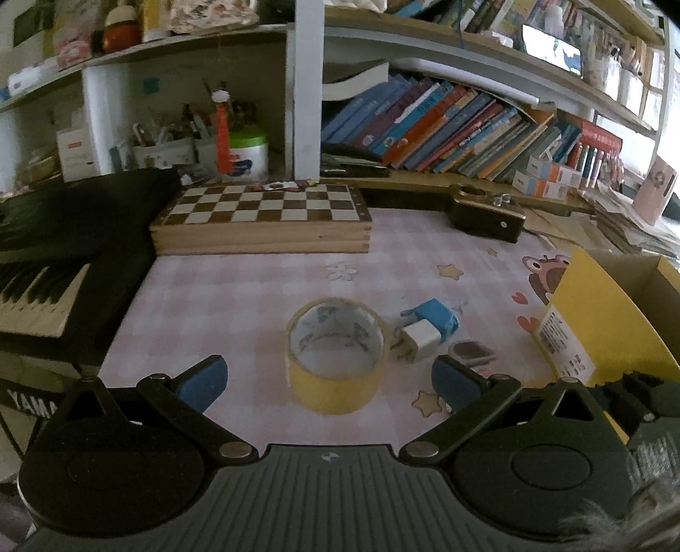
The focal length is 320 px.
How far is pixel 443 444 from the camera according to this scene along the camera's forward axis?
2.40 inches

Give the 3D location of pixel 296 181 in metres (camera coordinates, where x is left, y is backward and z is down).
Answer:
(0.049, -0.469, -0.154)

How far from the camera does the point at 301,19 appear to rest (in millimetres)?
325

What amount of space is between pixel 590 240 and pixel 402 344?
0.552 metres

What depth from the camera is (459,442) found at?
61 mm

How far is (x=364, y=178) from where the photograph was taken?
0.519 m

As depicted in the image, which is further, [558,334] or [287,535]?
[558,334]

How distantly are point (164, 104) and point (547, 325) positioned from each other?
2.757 feet

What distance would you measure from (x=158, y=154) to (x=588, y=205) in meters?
0.980

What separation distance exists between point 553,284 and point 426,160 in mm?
333

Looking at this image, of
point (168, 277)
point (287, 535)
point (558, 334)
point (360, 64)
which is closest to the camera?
point (287, 535)

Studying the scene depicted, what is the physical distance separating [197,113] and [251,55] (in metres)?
0.176

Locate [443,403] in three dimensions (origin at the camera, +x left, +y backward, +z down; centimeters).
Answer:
(-9.4, -23.6, 9.9)

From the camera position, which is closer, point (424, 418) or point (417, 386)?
point (424, 418)

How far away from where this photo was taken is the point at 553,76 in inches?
15.67

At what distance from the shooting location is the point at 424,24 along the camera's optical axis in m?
0.350

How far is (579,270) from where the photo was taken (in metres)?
0.227

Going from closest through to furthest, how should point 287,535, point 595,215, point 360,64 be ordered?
point 287,535 < point 360,64 < point 595,215

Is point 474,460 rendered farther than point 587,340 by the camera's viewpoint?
No

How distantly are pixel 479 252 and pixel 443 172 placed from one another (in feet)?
0.774

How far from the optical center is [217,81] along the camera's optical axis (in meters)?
0.577

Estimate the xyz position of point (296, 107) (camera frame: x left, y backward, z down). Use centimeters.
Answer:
(4.6, -41.1, -25.5)

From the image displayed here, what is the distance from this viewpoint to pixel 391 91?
48.2cm
